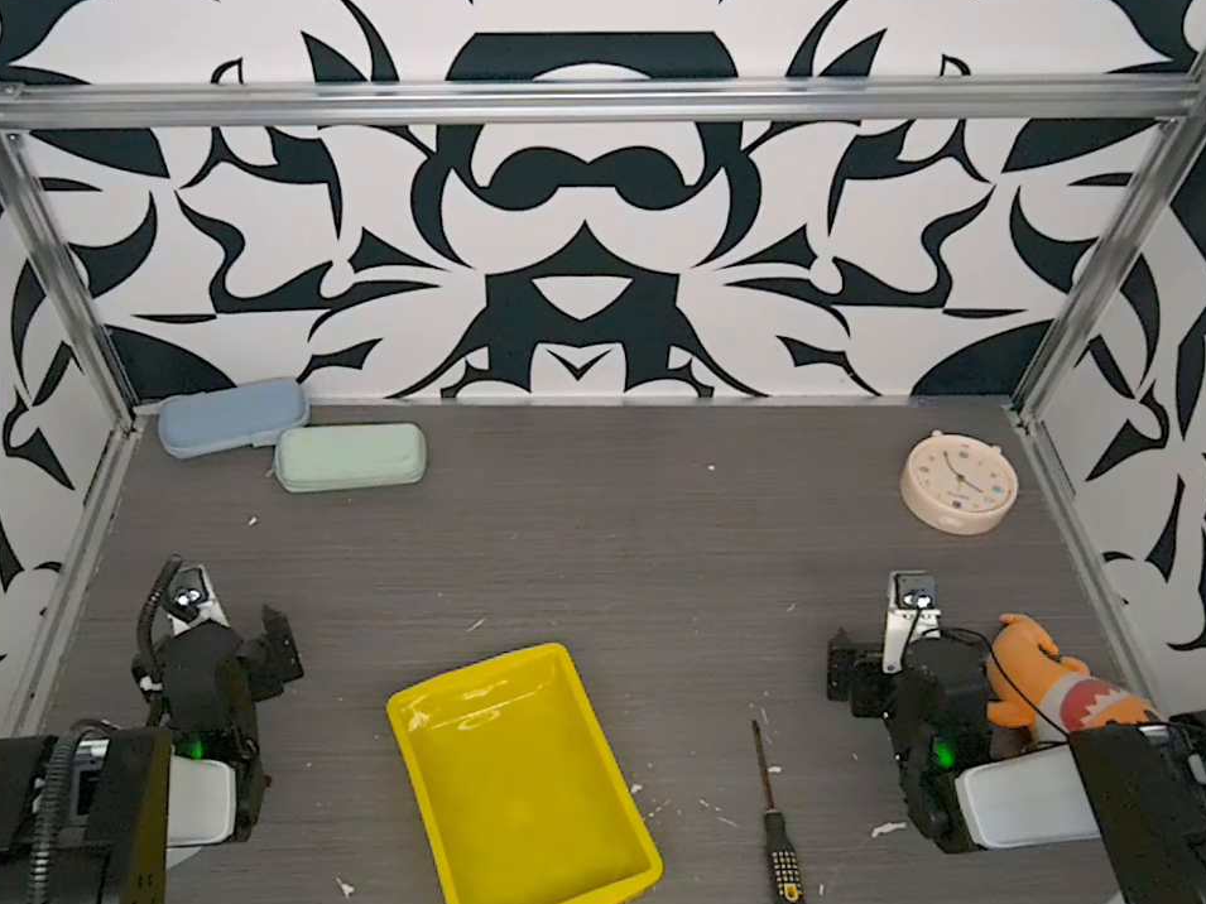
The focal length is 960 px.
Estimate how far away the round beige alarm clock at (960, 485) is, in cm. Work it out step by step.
Endpoints: (900, 475), (1019, 495)
Physical span ≈ 13.6 cm
Apparent span = √((1019 - 900)² + (495 - 475)²) = 121 px
Distance from the camera = focal length · physical span / apparent span = 960 · 13.6 / 121 = 107.9 cm
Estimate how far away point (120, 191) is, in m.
1.040
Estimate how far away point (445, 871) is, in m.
0.790
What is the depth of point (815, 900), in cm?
84.6
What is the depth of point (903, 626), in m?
0.834
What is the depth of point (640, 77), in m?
0.951
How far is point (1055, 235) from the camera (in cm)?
109.0
